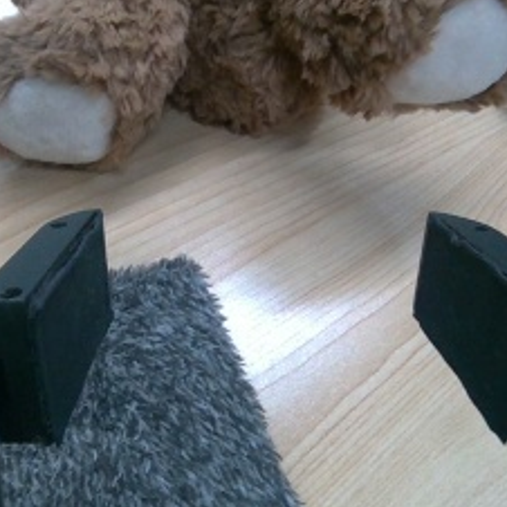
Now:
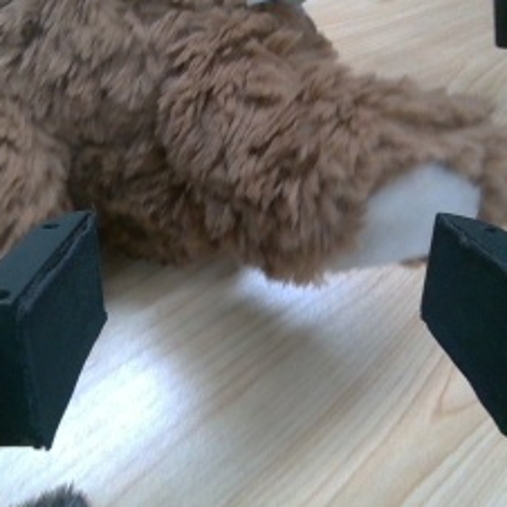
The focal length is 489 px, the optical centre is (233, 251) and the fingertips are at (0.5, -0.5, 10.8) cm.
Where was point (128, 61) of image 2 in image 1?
out of view
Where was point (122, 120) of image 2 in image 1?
out of view
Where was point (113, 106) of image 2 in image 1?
out of view
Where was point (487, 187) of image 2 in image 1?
out of view
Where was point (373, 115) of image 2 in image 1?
out of view
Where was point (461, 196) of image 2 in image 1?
[506, 29]
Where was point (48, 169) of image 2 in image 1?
[178, 11]
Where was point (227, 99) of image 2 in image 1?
out of view
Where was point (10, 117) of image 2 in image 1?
out of view
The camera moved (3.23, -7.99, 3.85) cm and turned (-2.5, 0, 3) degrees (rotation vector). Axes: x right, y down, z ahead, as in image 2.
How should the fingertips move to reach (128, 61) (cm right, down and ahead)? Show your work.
Same point in image 1: out of view, so can't triangulate
Estimated depth ≈ 15.4 cm
Right of the camera = (x − centre x) × depth ÷ focal length = (128 − 233) × 15.4 ÷ 489 = -3.3 cm
Down from the camera = (y − centre y) × depth ÷ focal length = (61 − 251) × 15.4 ÷ 489 = -6.0 cm
From the fingertips = (right, down, depth) − fingertips = (-3.3, -6.0, 15.4) − (0.5, -0.5, 10.8) = (-3.8, -5.5, 4.6) cm
Between the fingers? no
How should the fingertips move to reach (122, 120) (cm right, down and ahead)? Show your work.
Same point in image 1: out of view, so can't triangulate
Estimated depth ≈ 16.2 cm
Right of the camera = (x − centre x) × depth ÷ focal length = (122 − 233) × 16.2 ÷ 489 = -3.7 cm
Down from the camera = (y − centre y) × depth ÷ focal length = (120 − 251) × 16.2 ÷ 489 = -4.3 cm
From the fingertips = (right, down, depth) − fingertips = (-3.7, -4.3, 16.2) − (0.5, -0.5, 10.8) = (-4.2, -3.8, 5.4) cm
Between the fingers? no
